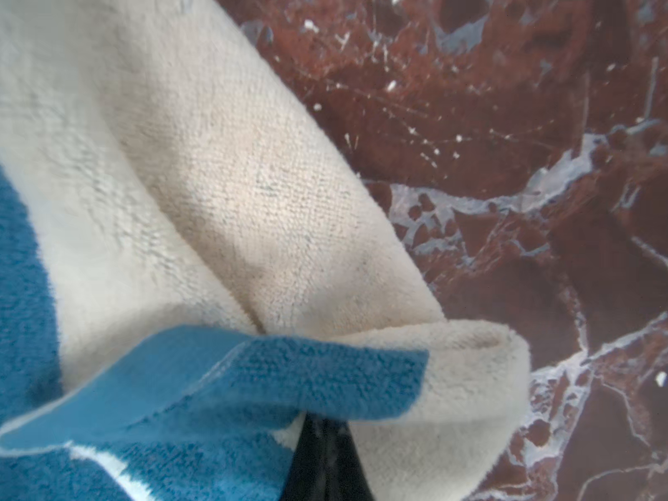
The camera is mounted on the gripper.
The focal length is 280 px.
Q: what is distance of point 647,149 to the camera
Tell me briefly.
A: The depth of point 647,149 is 0.118m.
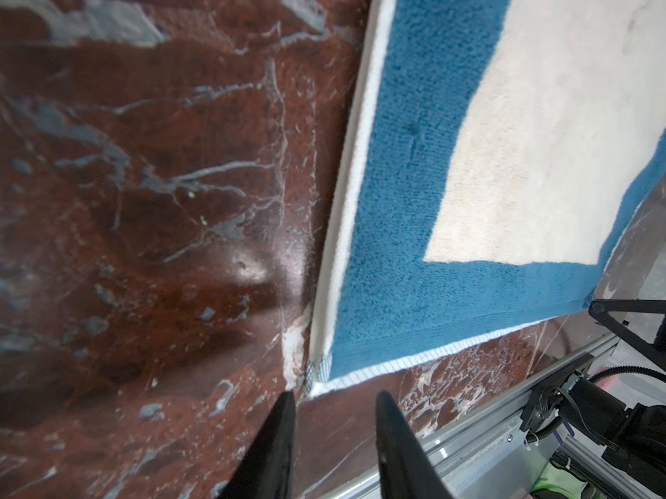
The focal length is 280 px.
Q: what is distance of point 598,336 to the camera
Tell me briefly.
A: The depth of point 598,336 is 0.469m.
